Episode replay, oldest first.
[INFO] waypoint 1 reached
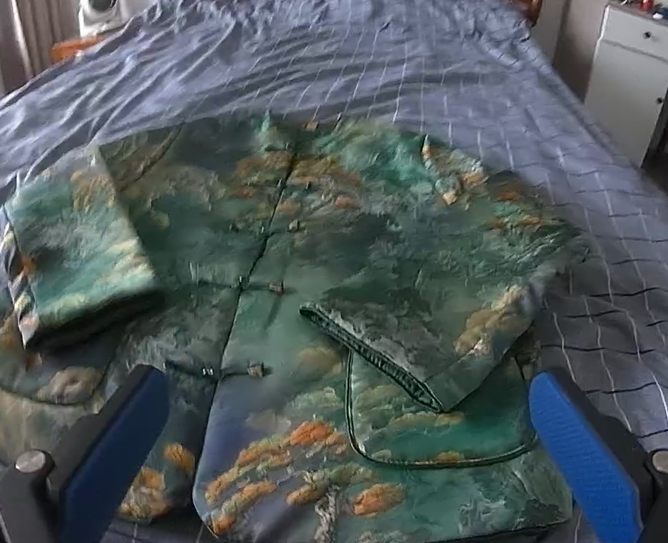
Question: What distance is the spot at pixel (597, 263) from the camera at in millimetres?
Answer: Roughly 472 mm.

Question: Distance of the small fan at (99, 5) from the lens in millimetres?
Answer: The small fan at (99, 5) sits about 1783 mm away.

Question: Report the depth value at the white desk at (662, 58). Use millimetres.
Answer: Depth: 1306 mm.

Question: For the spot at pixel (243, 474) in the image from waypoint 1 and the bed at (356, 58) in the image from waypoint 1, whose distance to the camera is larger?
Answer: The bed at (356, 58) in the image from waypoint 1 sits farther back.

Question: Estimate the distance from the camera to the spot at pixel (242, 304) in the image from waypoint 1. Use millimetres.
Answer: The depth is 385 mm.

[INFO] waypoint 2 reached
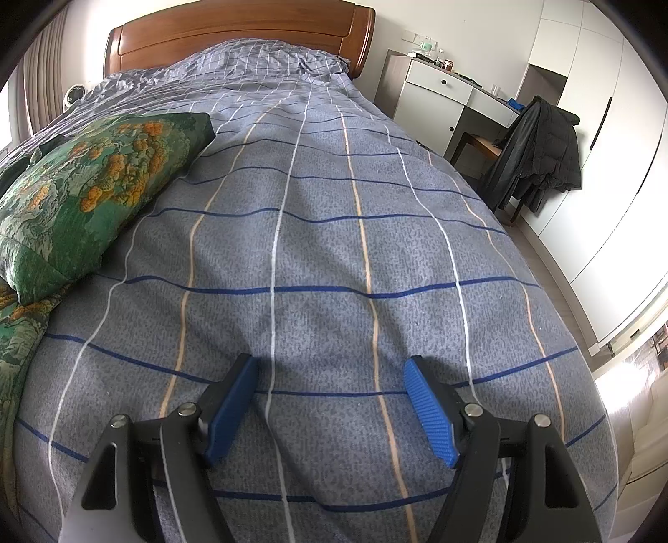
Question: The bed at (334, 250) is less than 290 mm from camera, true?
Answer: Yes

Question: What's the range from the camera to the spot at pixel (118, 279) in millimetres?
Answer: That's 99 mm.

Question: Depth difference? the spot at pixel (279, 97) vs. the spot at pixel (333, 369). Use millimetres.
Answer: Roughly 332 mm.

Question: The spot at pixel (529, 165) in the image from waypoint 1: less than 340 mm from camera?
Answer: No

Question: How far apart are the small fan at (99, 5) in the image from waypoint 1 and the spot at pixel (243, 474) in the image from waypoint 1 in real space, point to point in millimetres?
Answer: That's roughly 2460 mm.

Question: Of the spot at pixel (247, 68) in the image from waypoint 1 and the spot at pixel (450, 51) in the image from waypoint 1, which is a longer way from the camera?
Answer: The spot at pixel (450, 51) in the image from waypoint 1 is further.

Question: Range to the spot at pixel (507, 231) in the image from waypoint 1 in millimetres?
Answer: The spot at pixel (507, 231) in the image from waypoint 1 sits about 411 mm away.

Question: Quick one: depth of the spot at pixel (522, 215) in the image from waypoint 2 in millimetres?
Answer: Depth: 1472 mm.

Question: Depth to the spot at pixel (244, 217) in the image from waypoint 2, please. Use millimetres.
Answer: It's roughly 139 mm from the lens.

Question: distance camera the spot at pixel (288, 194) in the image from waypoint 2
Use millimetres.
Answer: The camera is 156 mm from the spot at pixel (288, 194) in the image from waypoint 2.

